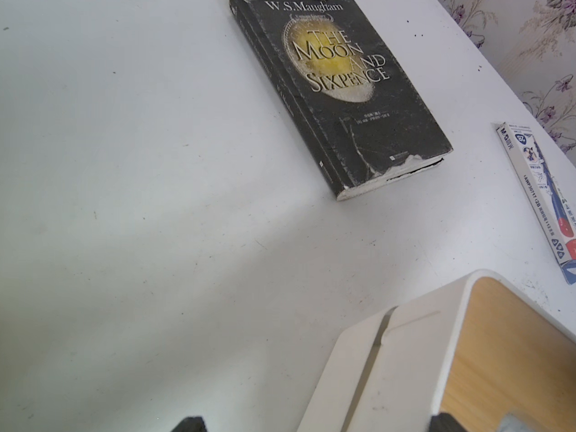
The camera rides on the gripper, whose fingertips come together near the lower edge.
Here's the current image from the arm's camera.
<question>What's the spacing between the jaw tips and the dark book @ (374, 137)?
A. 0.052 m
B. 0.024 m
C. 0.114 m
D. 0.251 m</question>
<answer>D.</answer>
